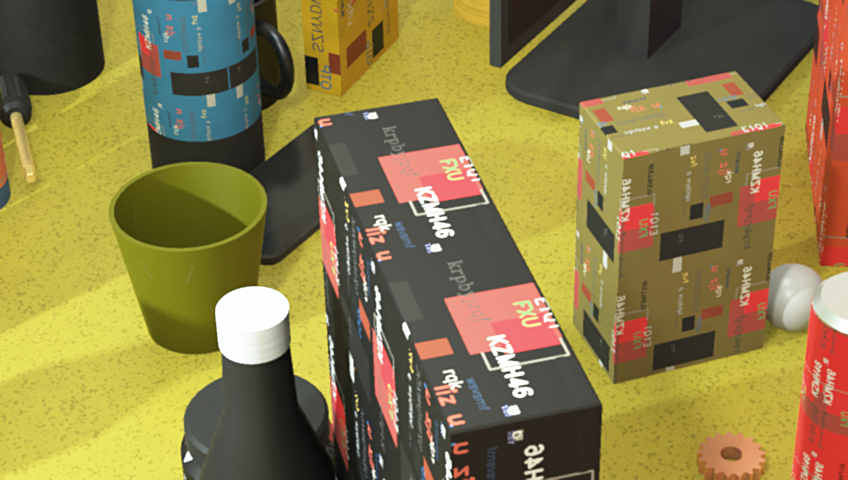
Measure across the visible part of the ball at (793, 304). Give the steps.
Real size ≈ 3.8 cm
Edge pixels: (791, 330), (797, 264)
Apparent size = √((797 − 791)² + (330 − 264)²) = 66 px
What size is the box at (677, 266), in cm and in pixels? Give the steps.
Real size ≈ 16.7 cm
Edge pixels: (674, 369), (683, 82)
Apparent size = √((683 − 674)² + (369 − 82)²) = 287 px
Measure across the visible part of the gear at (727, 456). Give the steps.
Real size ≈ 3.6 cm
Edge pixels: (697, 456), (764, 456)
Apparent size = 764 − 697 = 67 px
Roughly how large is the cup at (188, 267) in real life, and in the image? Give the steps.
Real size ≈ 11.3 cm
Edge pixels: (188, 162), (188, 353)
Apparent size = 353 − 162 = 191 px
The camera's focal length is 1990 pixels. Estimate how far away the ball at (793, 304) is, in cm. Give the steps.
Distance from the camera = focal length × real size / apparent size = 1990 × 3.8 / 66 = 114.6 cm
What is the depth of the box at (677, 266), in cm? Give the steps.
Distance from the camera = focal length × real size / apparent size = 1990 × 16.7 / 287 = 115.8 cm
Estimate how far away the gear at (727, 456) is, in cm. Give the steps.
Distance from the camera = focal length × real size / apparent size = 1990 × 3.6 / 67 = 106.9 cm
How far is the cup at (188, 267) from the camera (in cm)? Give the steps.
Distance from the camera = focal length × real size / apparent size = 1990 × 11.3 / 191 = 117.7 cm
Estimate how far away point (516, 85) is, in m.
1.39
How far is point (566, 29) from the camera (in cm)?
144.7
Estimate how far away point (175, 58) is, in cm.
124.3
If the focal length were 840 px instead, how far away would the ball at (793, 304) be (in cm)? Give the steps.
Distance from the camera = focal length × real size / apparent size = 840 × 3.8 / 66 = 48.4 cm
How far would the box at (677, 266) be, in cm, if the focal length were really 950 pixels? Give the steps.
Distance from the camera = focal length × real size / apparent size = 950 × 16.7 / 287 = 55.3 cm
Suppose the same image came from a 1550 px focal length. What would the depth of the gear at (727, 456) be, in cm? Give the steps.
Distance from the camera = focal length × real size / apparent size = 1550 × 3.6 / 67 = 83.3 cm
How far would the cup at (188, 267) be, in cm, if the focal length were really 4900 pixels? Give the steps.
Distance from the camera = focal length × real size / apparent size = 4900 × 11.3 / 191 = 289.9 cm
